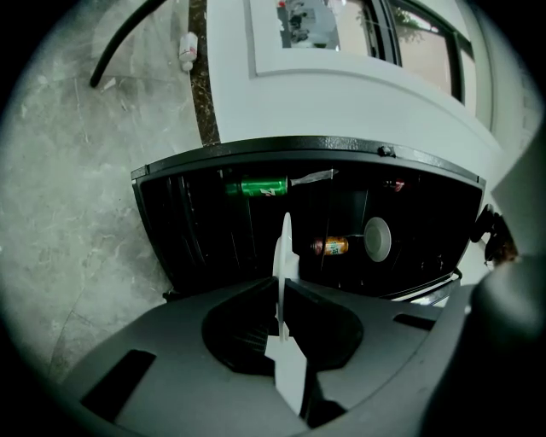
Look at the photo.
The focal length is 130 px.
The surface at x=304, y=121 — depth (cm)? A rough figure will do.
40 centimeters

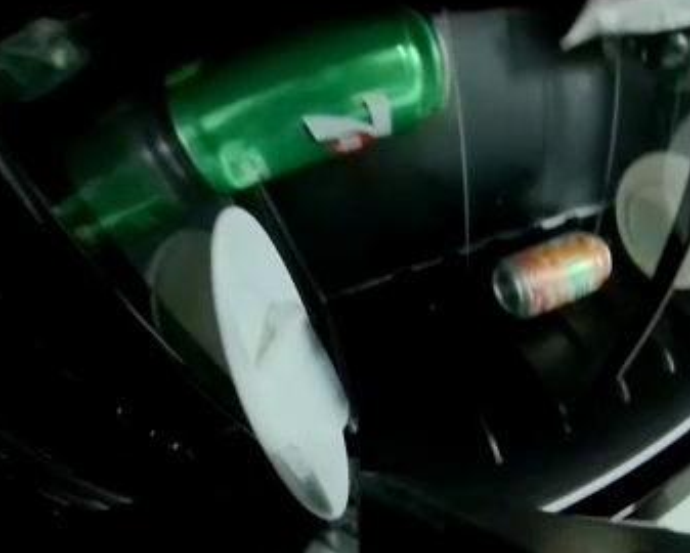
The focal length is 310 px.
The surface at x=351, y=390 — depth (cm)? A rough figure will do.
29 centimeters

